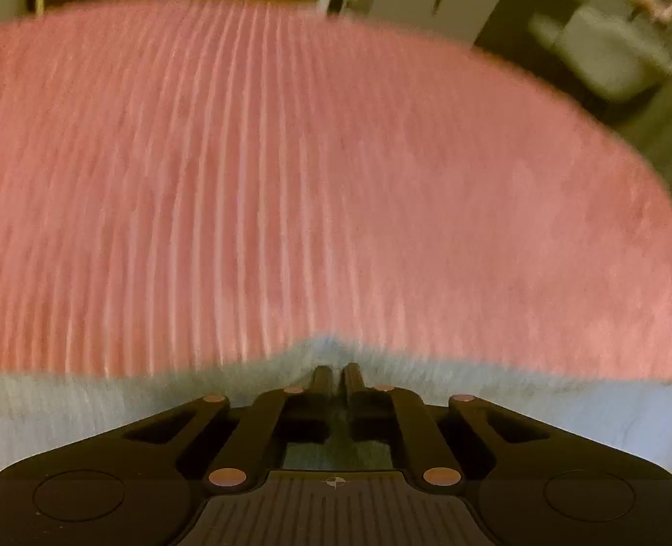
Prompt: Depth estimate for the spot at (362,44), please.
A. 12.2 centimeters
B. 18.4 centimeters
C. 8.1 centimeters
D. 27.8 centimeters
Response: D. 27.8 centimeters

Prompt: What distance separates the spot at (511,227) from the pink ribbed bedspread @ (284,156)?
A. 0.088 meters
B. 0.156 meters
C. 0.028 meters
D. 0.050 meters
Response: B. 0.156 meters

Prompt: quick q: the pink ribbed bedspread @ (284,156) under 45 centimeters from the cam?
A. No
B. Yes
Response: B. Yes

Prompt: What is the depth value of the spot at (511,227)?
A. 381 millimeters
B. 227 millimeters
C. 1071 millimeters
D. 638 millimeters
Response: B. 227 millimeters

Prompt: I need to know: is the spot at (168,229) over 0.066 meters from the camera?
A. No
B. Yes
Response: B. Yes

